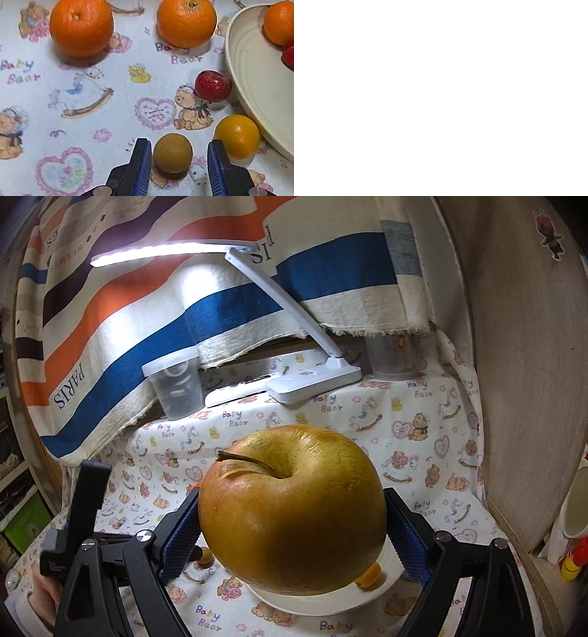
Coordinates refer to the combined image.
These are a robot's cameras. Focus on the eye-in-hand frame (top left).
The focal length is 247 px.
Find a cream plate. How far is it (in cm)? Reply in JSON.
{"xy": [278, 103], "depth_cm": 19.2}
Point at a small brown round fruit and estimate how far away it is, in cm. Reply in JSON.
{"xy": [173, 152], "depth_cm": 13.2}
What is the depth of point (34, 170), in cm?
12.5
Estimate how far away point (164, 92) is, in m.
0.181
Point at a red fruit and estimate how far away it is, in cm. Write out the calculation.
Location: (212, 86)
Edge pixels: (196, 78), (229, 96)
Size in the image = sqrt((229 - 196)**2 + (96 - 78)**2) = 38 px
Real size ~ 2.6 cm
Distance = focal length * real size / size in the image = 247 * 2.6 / 38 = 16.9 cm
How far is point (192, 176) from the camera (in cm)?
14.6
